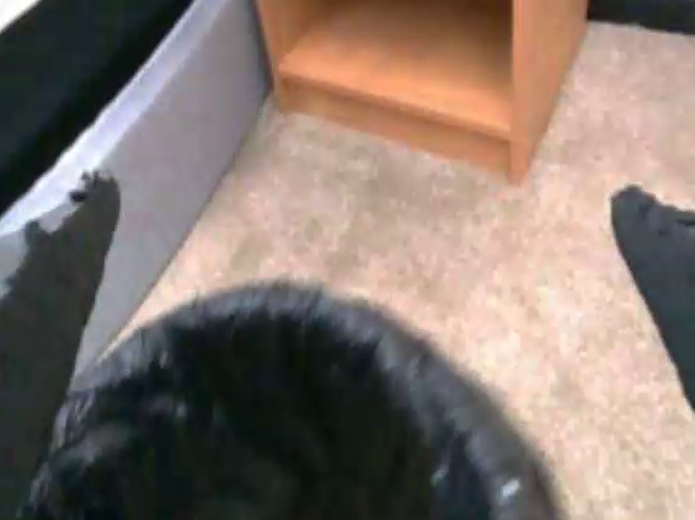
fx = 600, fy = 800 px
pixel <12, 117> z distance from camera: 624 mm.
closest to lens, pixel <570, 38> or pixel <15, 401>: Pixel <15, 401>.
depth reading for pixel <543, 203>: 782 mm.
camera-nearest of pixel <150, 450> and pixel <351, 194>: Pixel <150, 450>.
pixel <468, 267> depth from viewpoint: 744 mm.
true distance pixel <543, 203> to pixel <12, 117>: 639 mm.
